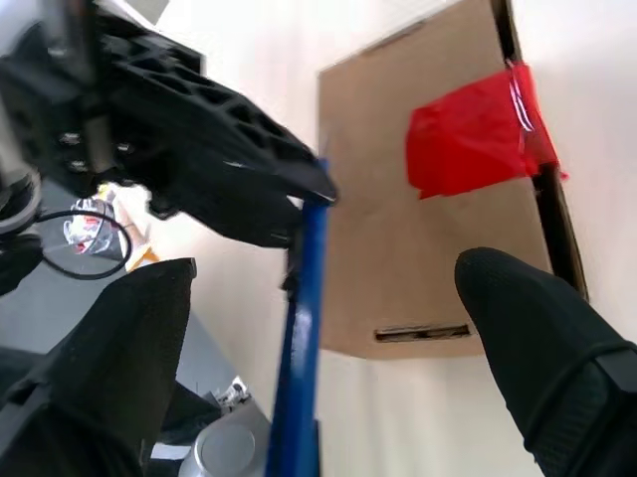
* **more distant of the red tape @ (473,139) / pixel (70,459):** red tape @ (473,139)
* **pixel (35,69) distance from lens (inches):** 4
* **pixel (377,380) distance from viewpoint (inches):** 8
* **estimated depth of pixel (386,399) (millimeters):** 193
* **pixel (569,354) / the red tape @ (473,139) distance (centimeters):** 10
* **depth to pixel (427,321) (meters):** 0.14
